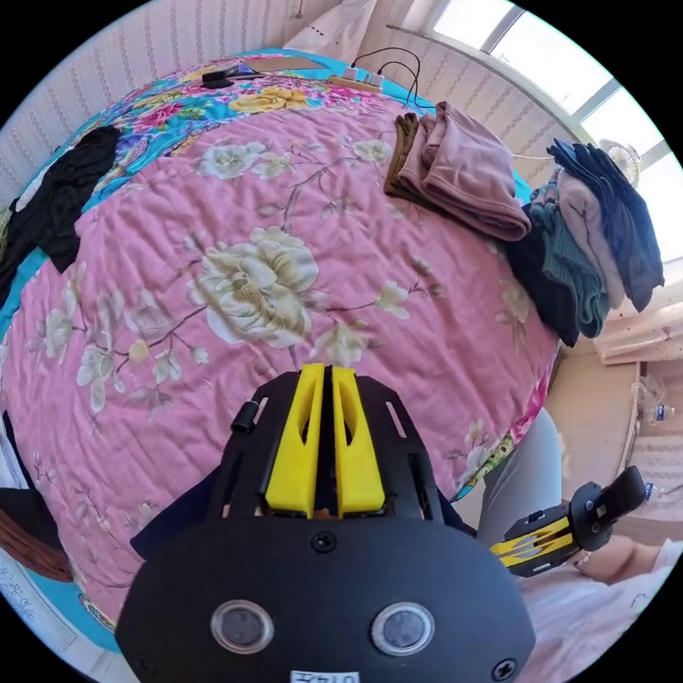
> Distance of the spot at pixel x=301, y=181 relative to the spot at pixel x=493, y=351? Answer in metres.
I'd say 0.42 metres.
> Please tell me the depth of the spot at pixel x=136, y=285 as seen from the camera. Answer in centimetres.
About 24 centimetres.
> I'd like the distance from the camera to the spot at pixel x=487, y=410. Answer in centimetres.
31 centimetres from the camera.
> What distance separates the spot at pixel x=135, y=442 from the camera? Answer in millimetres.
Its depth is about 198 millimetres.
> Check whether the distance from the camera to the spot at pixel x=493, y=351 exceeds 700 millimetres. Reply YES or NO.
NO.
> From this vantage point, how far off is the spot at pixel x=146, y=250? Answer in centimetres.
Roughly 24 centimetres from the viewpoint.
